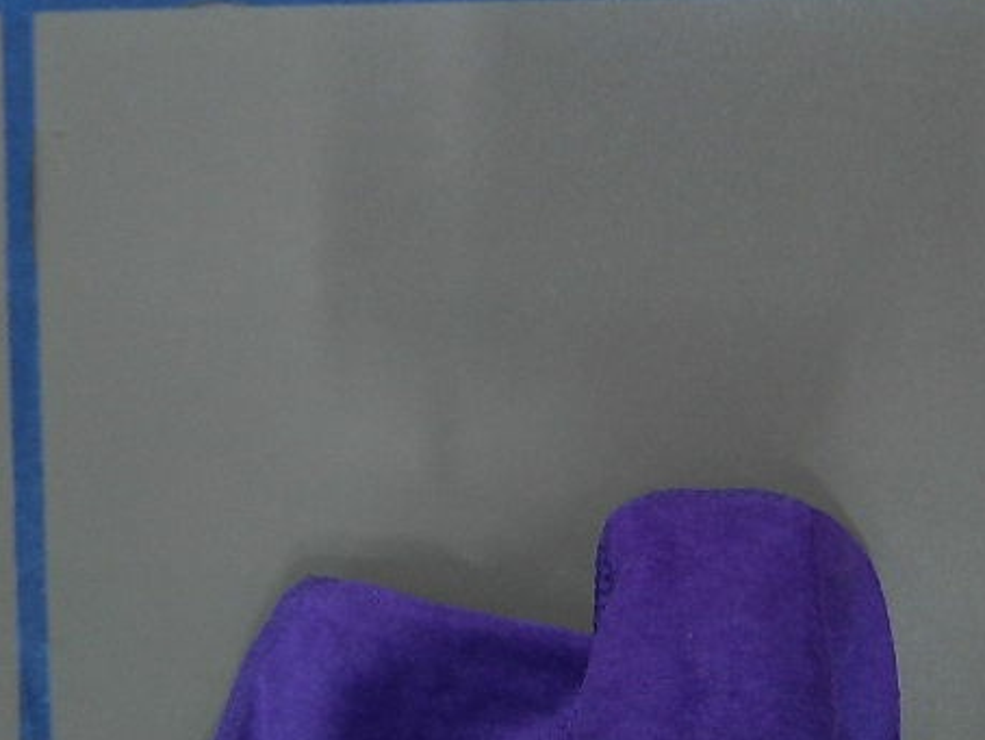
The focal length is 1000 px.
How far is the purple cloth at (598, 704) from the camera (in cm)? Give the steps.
Real size ≈ 17.6 cm
Endpoints: (228, 704), (897, 704)
Apparent size = 897 − 228 = 669 px
Distance = focal length × real size ÷ apparent size = 1000 × 17.6 ÷ 669 = 26.3 cm
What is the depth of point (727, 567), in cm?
22.8
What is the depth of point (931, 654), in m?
0.25
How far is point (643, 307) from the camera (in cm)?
25.5
